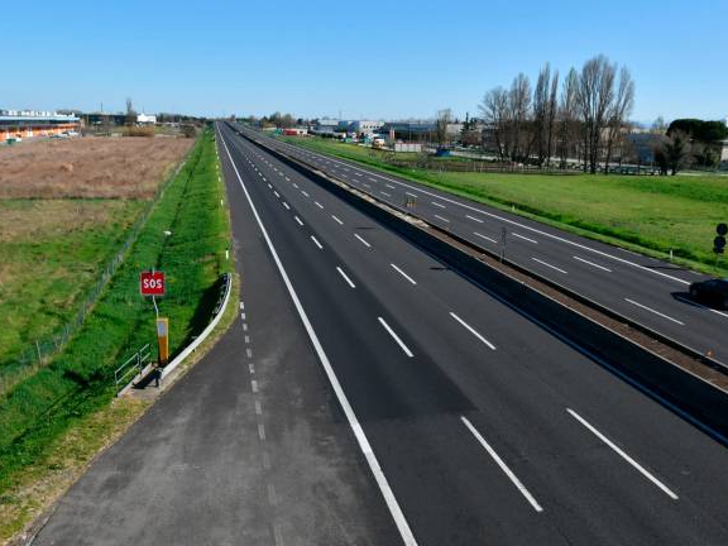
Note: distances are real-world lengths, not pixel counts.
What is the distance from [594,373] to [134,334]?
17509mm

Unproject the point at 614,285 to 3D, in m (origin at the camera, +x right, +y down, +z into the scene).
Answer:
(12.79, 0.61, 29.50)

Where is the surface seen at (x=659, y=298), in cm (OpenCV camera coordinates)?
(1386, 122, 2706)

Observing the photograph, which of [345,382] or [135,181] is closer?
[345,382]

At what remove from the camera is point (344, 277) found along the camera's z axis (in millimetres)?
29679

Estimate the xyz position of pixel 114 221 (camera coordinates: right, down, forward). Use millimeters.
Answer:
(-19755, -4064, 48187)

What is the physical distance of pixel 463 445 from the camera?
45.1 feet

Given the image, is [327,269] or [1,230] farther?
[1,230]

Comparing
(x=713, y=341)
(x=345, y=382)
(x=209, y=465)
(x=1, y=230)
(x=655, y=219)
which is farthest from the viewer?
(x=655, y=219)

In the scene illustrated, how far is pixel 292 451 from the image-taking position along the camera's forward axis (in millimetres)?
13652

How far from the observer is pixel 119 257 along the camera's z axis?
35387 millimetres

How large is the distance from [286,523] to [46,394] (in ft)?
38.5

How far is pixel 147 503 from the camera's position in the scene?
11778mm

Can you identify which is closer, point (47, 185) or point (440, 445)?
point (440, 445)

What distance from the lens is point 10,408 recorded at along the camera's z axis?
59.6 feet

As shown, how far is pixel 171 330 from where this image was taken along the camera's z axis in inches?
920

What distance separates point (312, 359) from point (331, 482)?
699cm

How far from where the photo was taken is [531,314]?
23748 millimetres

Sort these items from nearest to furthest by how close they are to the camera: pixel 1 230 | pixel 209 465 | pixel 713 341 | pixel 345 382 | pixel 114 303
pixel 209 465 → pixel 345 382 → pixel 713 341 → pixel 114 303 → pixel 1 230

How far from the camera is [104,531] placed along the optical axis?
36.0 ft

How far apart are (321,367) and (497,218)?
36.4 meters

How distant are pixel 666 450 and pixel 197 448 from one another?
10838 mm

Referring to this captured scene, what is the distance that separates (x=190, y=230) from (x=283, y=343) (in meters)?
25.5
